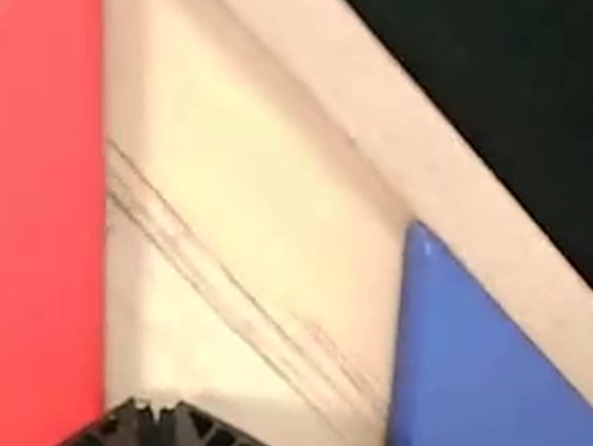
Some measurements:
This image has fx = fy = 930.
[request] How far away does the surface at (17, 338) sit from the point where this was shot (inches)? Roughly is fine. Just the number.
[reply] 5
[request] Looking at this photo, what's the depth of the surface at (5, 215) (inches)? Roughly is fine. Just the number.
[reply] 4
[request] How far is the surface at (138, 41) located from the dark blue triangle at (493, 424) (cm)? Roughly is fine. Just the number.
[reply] 7
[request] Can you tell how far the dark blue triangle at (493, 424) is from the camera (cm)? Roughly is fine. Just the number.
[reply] 13
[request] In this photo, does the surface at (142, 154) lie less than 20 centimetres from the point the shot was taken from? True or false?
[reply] True.
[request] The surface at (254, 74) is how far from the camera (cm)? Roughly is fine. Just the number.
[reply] 12
